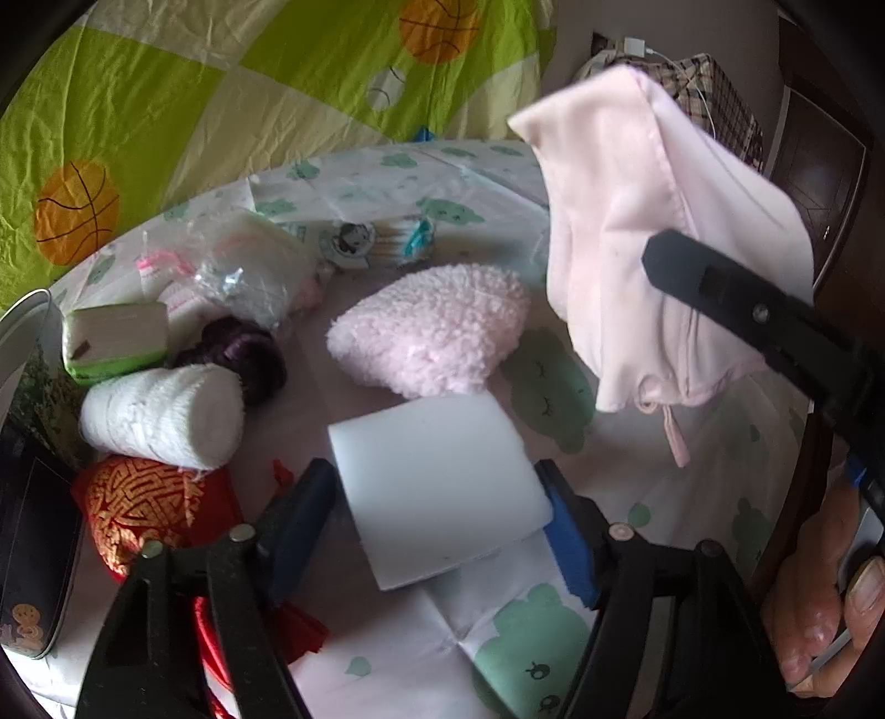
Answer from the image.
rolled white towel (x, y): (164,415)
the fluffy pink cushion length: 80 millimeters
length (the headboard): no headboard in this image
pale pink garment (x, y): (642,232)
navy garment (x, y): not found
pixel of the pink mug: pink mug not found
